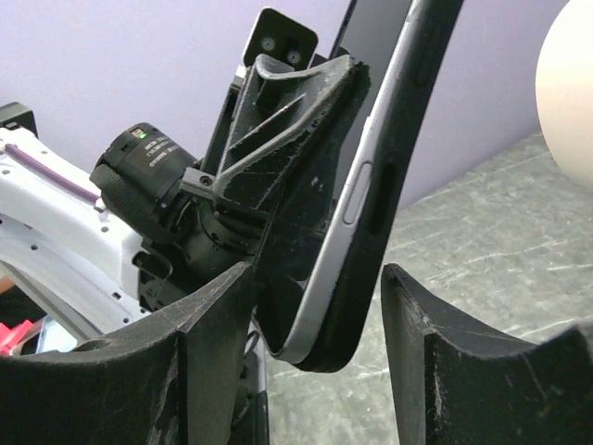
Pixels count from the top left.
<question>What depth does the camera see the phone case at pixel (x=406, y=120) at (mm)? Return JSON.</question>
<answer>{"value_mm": 104}</answer>
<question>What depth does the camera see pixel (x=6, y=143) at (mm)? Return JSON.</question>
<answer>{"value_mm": 348}</answer>
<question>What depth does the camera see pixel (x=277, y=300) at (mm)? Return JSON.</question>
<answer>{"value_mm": 133}</answer>
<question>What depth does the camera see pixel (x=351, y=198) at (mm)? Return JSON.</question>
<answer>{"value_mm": 104}</answer>
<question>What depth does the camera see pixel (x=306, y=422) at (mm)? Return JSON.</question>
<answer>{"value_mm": 441}</answer>
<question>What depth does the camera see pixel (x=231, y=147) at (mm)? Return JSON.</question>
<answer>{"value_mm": 188}</answer>
